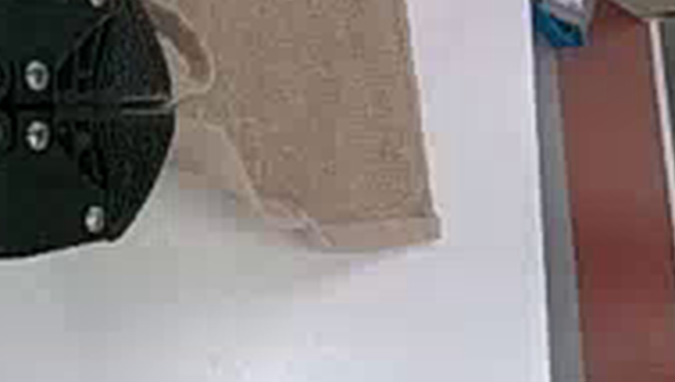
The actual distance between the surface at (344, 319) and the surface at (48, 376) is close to 155 millimeters.
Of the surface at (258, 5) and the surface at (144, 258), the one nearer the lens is the surface at (144, 258).
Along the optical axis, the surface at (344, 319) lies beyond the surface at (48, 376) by 110 millimeters.
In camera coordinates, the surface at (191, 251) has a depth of 356 millimeters.
